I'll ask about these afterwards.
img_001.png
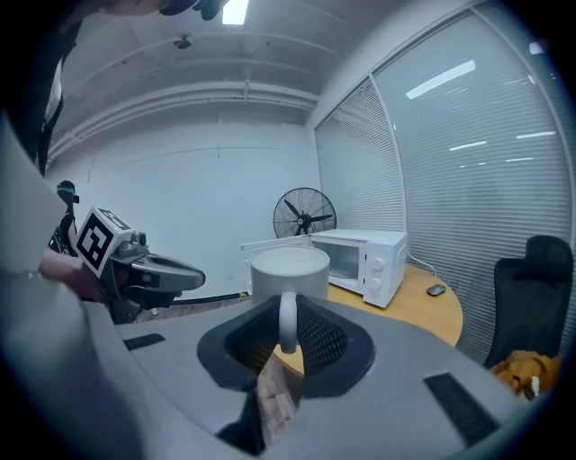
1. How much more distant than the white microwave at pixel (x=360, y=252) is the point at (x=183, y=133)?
Approx. 3 ft.
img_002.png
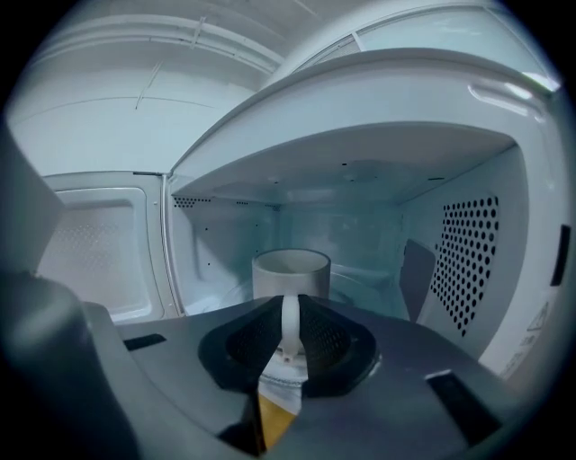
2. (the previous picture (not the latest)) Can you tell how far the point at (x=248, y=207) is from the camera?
Approx. 6 ft.
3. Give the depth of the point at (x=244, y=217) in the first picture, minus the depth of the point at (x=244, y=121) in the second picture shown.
6 ft.
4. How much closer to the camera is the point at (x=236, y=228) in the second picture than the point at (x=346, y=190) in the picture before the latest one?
4 ft.
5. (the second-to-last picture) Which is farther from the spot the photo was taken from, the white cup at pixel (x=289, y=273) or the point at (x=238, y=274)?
The point at (x=238, y=274).
